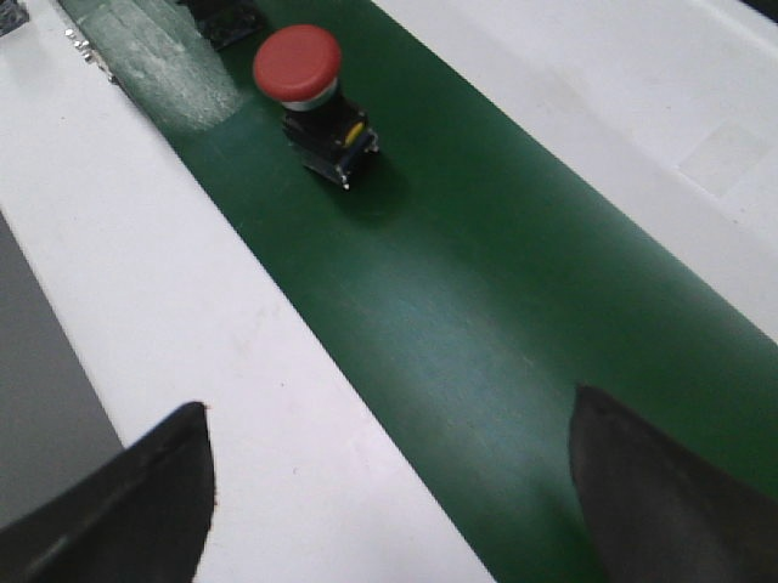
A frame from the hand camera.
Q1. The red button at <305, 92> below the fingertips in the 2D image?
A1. no

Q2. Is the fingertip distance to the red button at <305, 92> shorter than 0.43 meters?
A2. yes

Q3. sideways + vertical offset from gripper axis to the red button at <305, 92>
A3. 0.037 meters to the left, 0.055 meters up

